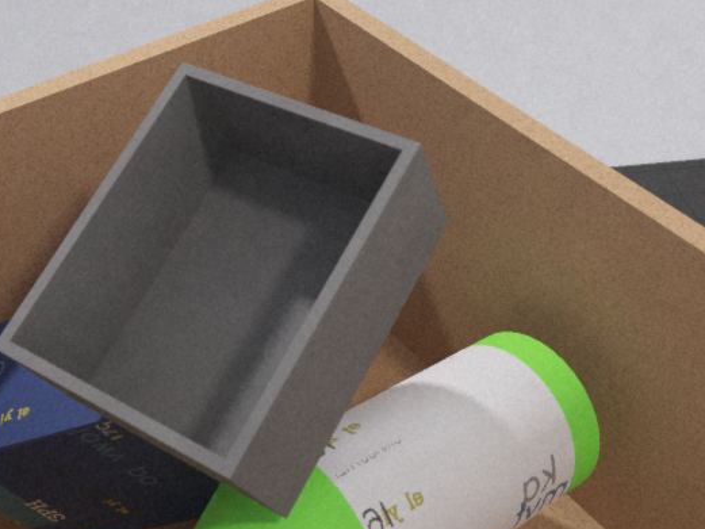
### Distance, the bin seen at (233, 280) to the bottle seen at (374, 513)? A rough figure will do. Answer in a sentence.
Between the bin seen at (233, 280) and the bottle seen at (374, 513), the distance is 0.09 m.

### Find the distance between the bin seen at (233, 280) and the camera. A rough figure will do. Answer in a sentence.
From where the picture was taken, the bin seen at (233, 280) is about 0.35 m away.

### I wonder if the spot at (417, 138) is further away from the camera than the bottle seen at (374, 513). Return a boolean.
true

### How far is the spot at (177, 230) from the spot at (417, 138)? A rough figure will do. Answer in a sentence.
Going straight from the spot at (177, 230) to the spot at (417, 138) covers 0.13 m.

